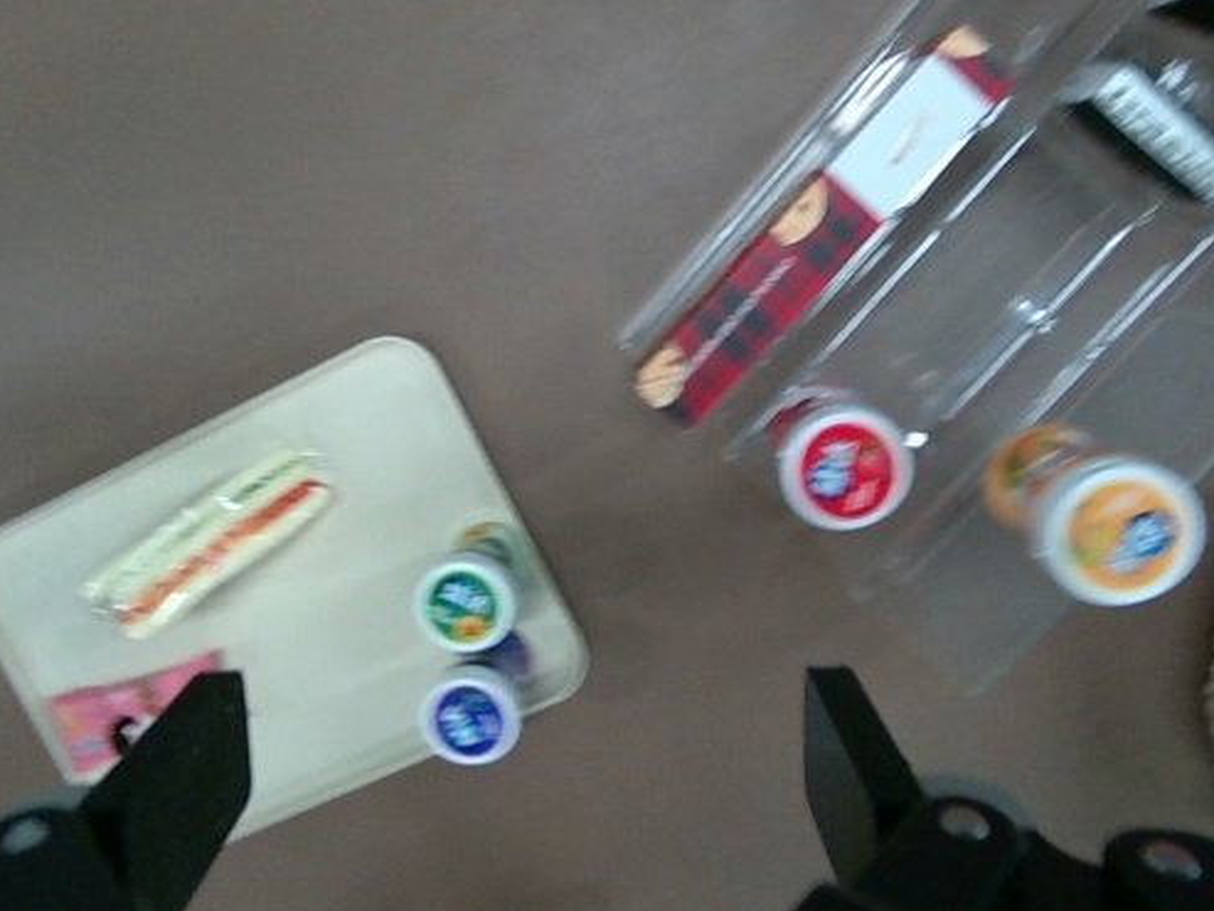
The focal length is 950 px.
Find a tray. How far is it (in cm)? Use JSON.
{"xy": [326, 473], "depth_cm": 62.3}
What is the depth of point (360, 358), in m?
0.610
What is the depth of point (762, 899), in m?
0.634
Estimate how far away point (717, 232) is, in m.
0.581
